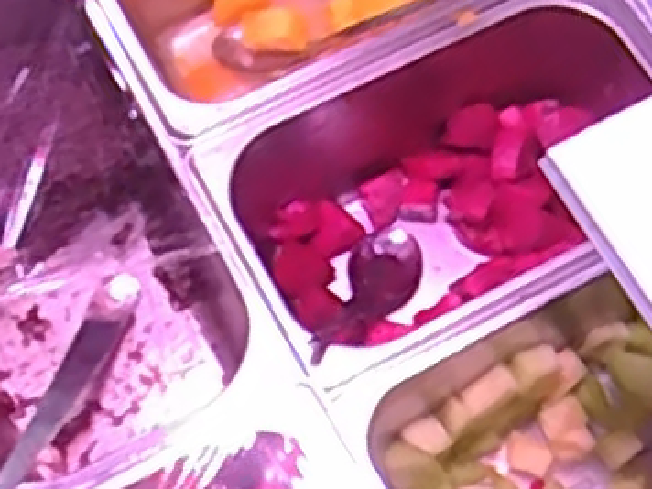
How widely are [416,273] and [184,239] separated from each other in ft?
0.489

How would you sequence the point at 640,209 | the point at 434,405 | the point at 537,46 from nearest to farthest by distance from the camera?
the point at 640,209 → the point at 434,405 → the point at 537,46

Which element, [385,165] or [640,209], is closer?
[640,209]

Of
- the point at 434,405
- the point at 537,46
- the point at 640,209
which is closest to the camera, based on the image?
the point at 640,209

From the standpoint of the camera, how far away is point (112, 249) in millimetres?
719

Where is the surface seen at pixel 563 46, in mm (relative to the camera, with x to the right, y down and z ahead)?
(145, -121, 688)

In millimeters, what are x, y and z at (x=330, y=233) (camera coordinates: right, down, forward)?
(3, -7, 693)

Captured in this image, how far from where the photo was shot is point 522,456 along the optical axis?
61.6cm

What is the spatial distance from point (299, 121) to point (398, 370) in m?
0.158

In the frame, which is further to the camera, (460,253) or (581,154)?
(460,253)

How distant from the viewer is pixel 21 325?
2.285 ft

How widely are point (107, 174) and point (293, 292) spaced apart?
13.6cm

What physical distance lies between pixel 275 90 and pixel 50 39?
5.66 inches

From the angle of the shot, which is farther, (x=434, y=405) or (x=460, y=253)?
(x=460, y=253)

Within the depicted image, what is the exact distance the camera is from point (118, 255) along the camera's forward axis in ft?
2.364

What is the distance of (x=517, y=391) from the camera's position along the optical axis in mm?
595

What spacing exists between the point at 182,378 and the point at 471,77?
0.250 m

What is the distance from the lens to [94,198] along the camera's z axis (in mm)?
710

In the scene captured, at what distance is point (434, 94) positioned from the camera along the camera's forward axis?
679 mm

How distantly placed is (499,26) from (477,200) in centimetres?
10.4

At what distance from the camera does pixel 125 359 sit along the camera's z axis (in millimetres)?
687

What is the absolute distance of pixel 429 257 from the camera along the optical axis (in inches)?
27.47

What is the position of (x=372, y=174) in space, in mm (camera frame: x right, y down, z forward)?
(29, -43, 705)
